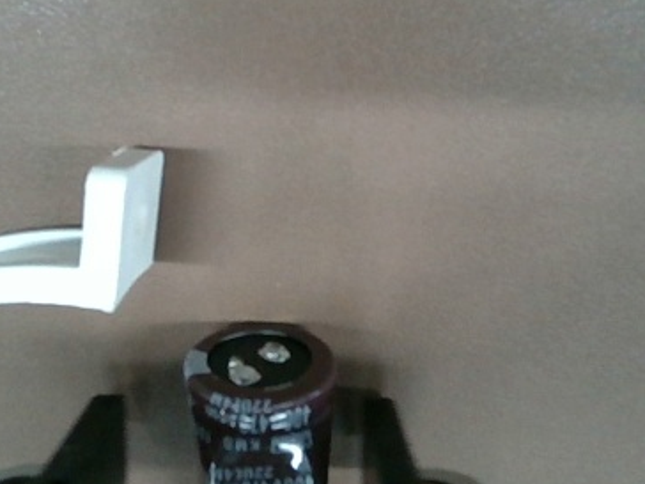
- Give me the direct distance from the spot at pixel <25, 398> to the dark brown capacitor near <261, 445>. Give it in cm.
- 7cm.
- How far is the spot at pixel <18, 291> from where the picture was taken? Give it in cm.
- 12cm.
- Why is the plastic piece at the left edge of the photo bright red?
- It isn't red; the piece at the left edge is white.
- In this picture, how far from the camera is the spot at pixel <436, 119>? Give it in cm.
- 14cm.
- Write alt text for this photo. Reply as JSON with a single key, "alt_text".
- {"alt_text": "A dark capacitor with printed markings between two black gripper fingers, with a white plastic part to the left on a plain brownish surface."}
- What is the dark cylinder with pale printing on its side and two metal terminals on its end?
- It is an electrolytic capacitor.
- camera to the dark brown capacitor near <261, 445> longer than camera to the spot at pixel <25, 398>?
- No.
